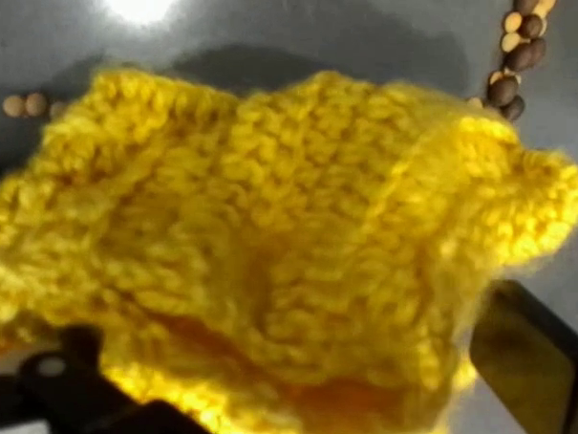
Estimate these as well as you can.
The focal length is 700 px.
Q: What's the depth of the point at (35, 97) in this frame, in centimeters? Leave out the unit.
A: 15.8
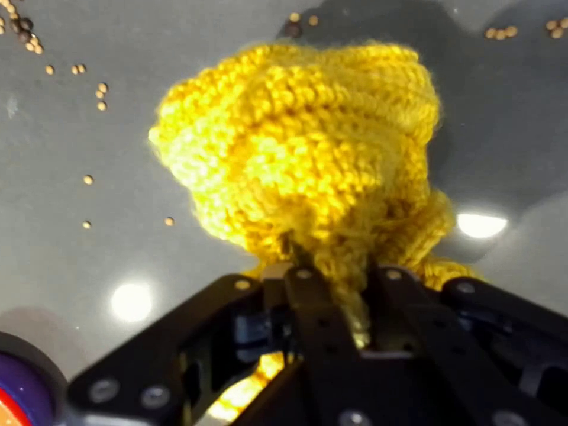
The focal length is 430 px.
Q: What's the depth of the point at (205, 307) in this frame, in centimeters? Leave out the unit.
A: 10.9
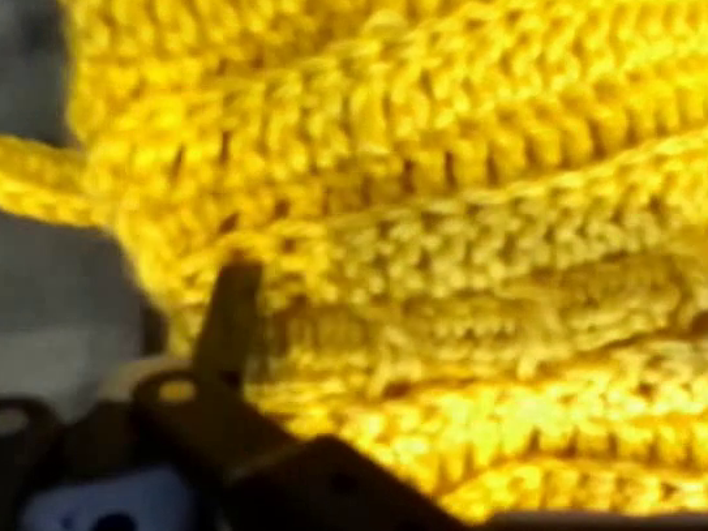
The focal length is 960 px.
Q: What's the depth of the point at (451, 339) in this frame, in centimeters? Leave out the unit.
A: 15.0
